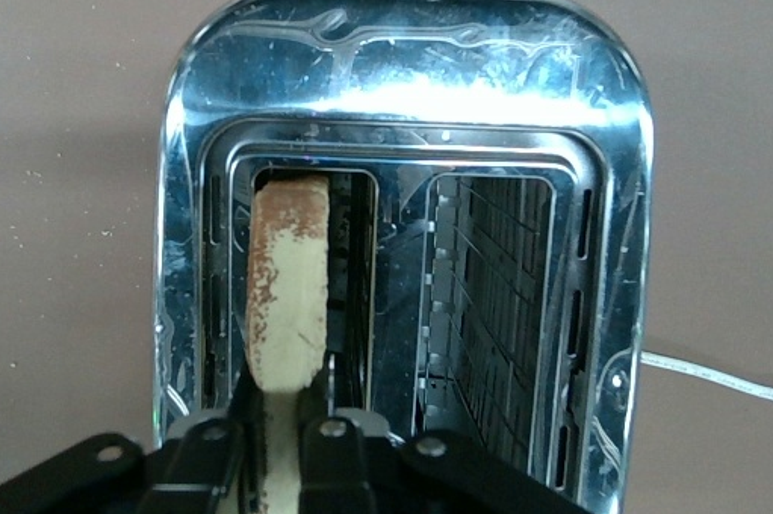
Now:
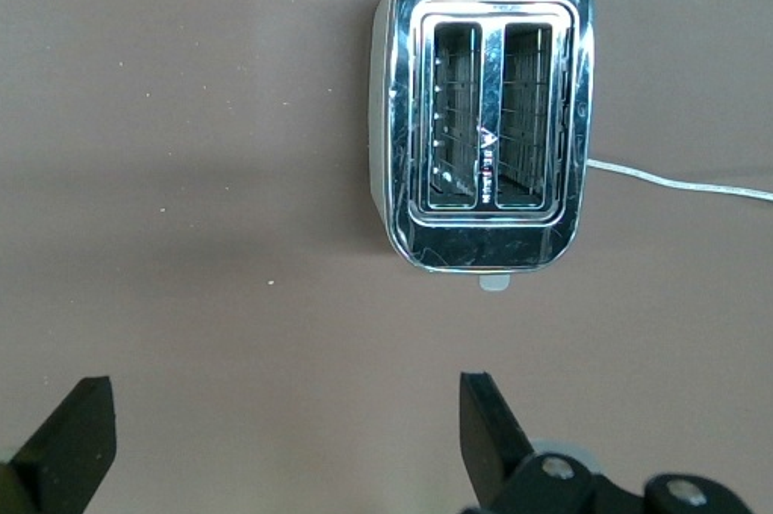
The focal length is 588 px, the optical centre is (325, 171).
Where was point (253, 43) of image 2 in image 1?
[55, 133]
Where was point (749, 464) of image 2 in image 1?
out of view
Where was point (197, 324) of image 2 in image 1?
out of view
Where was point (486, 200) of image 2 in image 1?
out of view
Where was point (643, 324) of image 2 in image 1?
out of view
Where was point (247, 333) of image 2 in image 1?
out of view
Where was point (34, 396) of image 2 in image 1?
out of view
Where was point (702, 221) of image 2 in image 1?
out of view
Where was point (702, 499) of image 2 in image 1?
on the gripper
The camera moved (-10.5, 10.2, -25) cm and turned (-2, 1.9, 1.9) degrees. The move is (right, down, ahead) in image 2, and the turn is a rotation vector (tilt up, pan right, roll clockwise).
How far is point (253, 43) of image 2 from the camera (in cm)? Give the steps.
Same point in image 1: (55, 133)
Lens distortion: small
Without the rotation = (55, 133) rotated by (2, -1.9, -1.9) degrees = (29, 121)
Shift in x = 29 - 253 = -224 px
Pixels from centre = 29 - 325 = -296 px
Depth = (focal length · move right - pixels from centre · move ahead) / shift = (588 · (-10.5) - (-296) · (-25)) / (-224) = (-6174 - 7400) / (-224) = -13574 / (-224) = 60.6 cm
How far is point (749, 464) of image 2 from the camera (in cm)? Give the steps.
Same point in image 1: out of view, so can't triangulate
Estimated depth ≈ 66.7 cm
